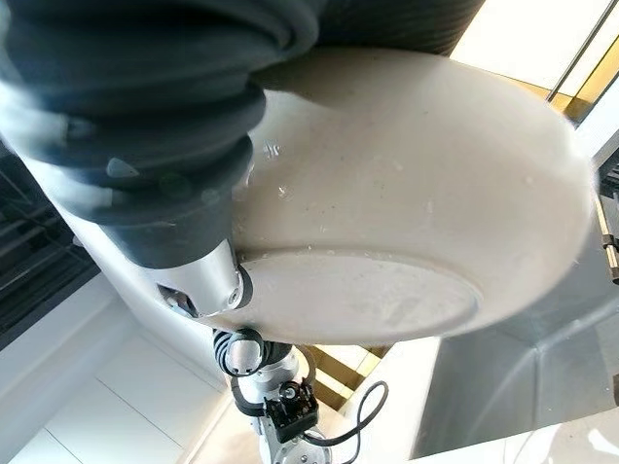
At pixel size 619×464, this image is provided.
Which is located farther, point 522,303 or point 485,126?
point 522,303

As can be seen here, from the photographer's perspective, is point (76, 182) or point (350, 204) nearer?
point (76, 182)

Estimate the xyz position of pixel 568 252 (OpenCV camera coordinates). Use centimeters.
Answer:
(10.3, 0.8, 12.7)

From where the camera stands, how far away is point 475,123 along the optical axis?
10.1 cm

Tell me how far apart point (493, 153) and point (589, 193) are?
49 mm

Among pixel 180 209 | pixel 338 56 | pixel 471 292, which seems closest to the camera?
pixel 180 209

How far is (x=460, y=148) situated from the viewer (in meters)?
0.097

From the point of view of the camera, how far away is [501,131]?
0.102m

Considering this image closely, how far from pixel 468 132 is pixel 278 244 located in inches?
2.80

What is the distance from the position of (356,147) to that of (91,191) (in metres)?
0.069

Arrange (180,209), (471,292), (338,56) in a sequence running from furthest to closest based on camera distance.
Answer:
(471,292), (338,56), (180,209)

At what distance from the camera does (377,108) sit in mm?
88

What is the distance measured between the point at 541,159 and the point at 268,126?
0.090 metres

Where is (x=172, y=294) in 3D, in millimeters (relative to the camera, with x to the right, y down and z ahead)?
(-53, 24, 116)

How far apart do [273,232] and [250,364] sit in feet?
0.595

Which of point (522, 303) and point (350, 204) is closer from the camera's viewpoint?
point (350, 204)

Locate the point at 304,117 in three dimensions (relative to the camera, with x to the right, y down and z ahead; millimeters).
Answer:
(-2, -32, 89)

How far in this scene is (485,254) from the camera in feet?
0.375

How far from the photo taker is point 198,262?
9.1 cm

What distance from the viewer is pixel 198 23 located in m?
0.053

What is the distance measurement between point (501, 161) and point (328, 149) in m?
0.058

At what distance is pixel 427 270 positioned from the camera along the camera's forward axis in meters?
0.122

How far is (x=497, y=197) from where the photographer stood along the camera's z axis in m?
0.106
